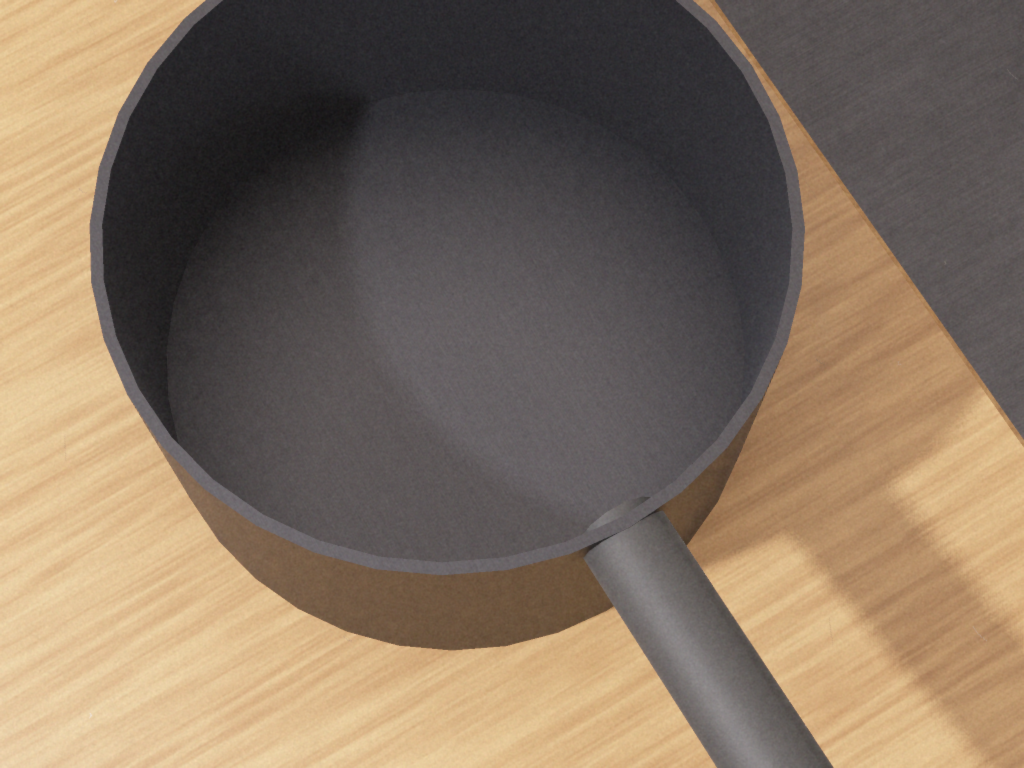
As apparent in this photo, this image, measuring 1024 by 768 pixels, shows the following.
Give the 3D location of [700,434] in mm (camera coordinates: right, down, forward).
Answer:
(51, 14, 631)

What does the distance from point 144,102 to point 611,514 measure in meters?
0.153

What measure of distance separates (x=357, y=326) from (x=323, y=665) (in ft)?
0.309

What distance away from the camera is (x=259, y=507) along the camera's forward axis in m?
0.625

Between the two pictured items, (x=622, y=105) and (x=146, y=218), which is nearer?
(x=146, y=218)

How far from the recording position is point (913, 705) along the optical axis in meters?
0.612

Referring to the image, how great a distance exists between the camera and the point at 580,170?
65.6 cm

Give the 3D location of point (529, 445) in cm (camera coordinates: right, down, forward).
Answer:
(0.5, 1.7, 63.0)

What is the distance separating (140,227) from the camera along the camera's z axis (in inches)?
23.36

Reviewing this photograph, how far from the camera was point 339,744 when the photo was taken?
0.609 meters

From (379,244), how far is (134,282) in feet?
0.272

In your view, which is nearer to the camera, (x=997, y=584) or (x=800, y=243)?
(x=800, y=243)

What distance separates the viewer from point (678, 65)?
1.959 ft

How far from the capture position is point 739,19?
142.7 centimetres

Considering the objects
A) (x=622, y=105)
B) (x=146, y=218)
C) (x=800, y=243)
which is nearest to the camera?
(x=800, y=243)

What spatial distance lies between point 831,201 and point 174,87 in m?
0.192

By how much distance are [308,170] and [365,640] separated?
0.135m

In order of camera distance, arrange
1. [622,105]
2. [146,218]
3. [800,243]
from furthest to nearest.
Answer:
1. [622,105]
2. [146,218]
3. [800,243]

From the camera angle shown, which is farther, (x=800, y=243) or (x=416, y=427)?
(x=416, y=427)

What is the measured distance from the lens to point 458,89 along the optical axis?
0.664 m

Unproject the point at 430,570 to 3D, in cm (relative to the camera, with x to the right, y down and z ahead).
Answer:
(-1.8, 4.2, 52.6)

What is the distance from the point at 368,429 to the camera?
0.632 metres

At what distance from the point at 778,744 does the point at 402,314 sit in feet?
0.628
